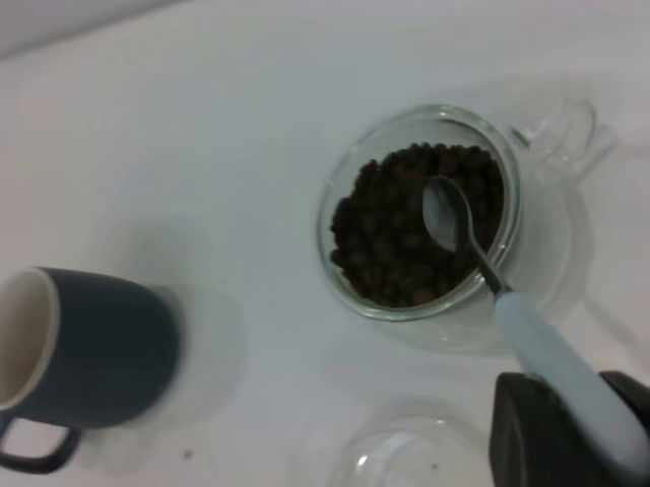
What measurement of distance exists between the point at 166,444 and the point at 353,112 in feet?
0.749

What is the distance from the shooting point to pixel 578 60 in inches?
11.71

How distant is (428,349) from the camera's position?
299mm

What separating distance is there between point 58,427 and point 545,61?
1.257 ft

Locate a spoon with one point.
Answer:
(447, 213)

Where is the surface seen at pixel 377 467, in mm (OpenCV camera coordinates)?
(27, 104, 294)

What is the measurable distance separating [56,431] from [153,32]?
0.318m

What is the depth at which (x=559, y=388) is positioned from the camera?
0.117m

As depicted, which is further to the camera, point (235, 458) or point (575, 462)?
point (235, 458)

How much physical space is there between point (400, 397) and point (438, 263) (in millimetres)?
91

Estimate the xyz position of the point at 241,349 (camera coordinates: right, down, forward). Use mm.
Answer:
(-46, 59, 362)

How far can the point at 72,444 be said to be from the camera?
0.386m

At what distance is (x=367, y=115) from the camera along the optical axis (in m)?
0.360

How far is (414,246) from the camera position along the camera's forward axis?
0.808 feet

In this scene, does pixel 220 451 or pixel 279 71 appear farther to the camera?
pixel 279 71

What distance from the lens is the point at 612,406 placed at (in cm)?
11.2

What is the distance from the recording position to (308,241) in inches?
14.08

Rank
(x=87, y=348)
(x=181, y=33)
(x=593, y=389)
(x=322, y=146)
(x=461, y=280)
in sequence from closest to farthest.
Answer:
(x=593, y=389), (x=461, y=280), (x=87, y=348), (x=322, y=146), (x=181, y=33)
